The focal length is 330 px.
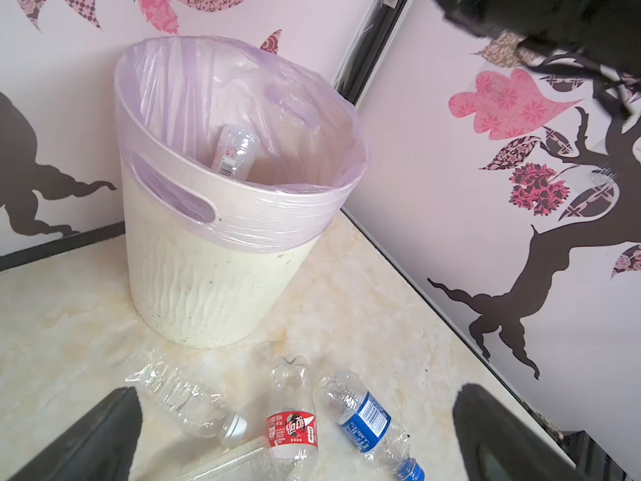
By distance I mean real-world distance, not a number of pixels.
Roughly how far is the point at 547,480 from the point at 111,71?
506 mm

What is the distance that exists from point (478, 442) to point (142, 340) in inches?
17.59

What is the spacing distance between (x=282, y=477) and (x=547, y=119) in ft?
1.987

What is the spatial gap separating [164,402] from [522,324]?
63.3 cm

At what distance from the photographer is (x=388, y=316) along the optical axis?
0.646 metres

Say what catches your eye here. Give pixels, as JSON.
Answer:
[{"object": "clear white-labelled bottle", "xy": [232, 151]}]

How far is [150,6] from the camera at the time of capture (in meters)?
0.370

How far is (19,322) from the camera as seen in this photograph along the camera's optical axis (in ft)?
1.262

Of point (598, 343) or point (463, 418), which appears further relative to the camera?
point (598, 343)

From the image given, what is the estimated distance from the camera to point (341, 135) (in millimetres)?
404

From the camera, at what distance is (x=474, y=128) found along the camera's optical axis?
619 mm

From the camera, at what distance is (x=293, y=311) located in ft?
1.853

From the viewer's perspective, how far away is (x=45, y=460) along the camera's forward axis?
0.064m

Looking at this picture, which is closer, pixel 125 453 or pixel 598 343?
pixel 125 453

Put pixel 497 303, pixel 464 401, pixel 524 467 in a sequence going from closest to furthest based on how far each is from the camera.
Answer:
pixel 524 467 → pixel 464 401 → pixel 497 303

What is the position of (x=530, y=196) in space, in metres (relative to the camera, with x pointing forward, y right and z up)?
(0.598, 0.358, 0.073)

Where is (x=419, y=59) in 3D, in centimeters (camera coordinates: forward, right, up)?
(64.2, 19.1, 33.0)

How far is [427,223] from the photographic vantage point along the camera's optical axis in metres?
0.735
